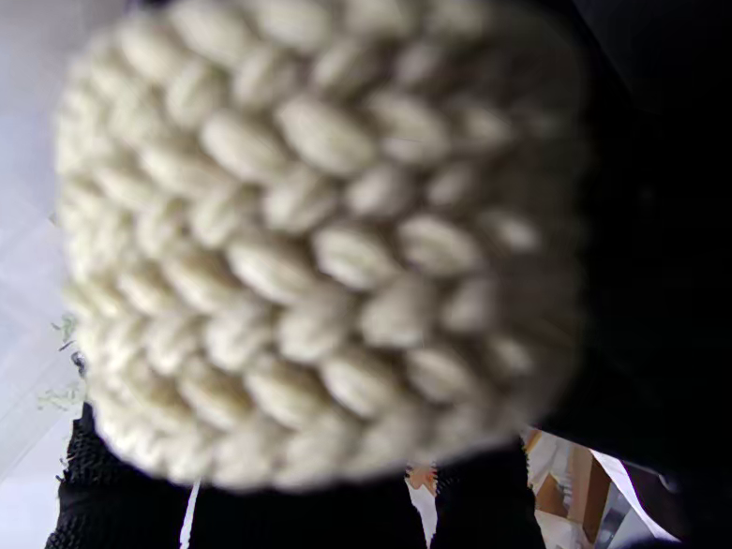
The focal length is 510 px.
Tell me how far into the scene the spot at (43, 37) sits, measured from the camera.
approx. 37.4 cm
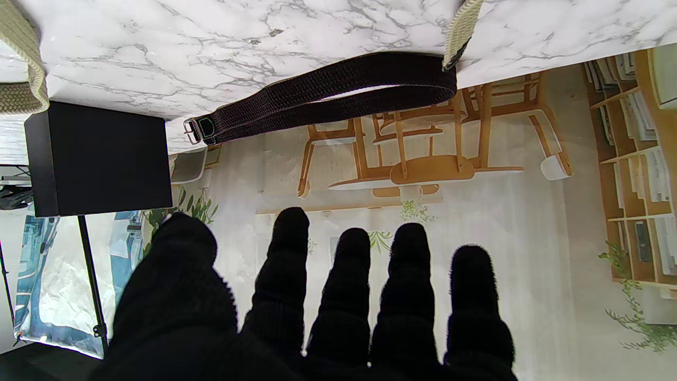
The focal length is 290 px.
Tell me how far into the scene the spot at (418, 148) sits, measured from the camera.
approx. 66.4 cm
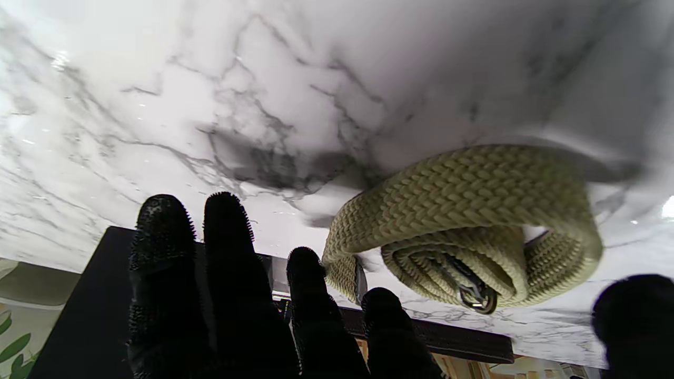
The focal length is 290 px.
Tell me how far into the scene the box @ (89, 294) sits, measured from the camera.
approx. 21.9 cm
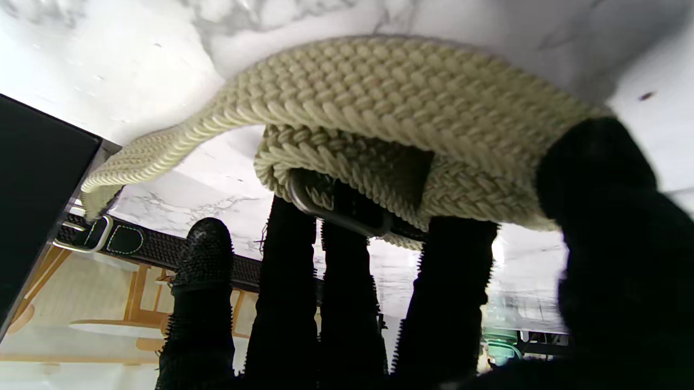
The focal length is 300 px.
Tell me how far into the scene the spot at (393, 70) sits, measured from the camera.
approx. 7.6 cm
